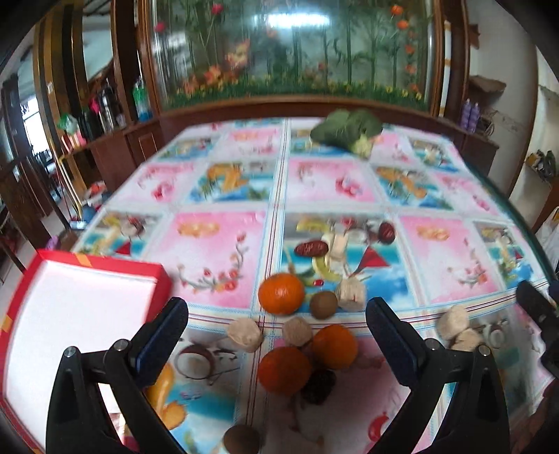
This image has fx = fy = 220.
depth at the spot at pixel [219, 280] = 18.9 centimeters
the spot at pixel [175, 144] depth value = 45.0 centimeters
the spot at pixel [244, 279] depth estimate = 18.9 centimeters
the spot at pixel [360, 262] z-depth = 19.5 centimeters
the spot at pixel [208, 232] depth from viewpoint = 23.5 centimeters
